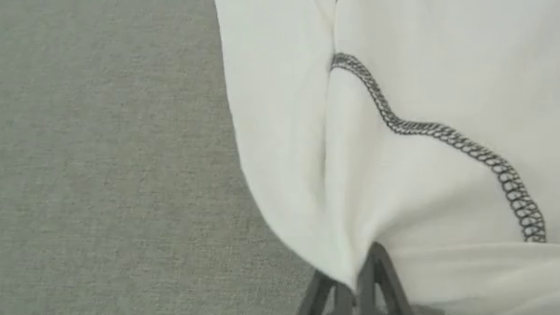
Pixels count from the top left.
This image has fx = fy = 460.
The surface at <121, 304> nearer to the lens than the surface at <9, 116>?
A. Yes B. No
A. Yes
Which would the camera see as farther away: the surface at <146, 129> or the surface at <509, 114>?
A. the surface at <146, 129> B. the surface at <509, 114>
A. the surface at <146, 129>
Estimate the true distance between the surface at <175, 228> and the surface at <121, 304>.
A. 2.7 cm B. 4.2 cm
B. 4.2 cm
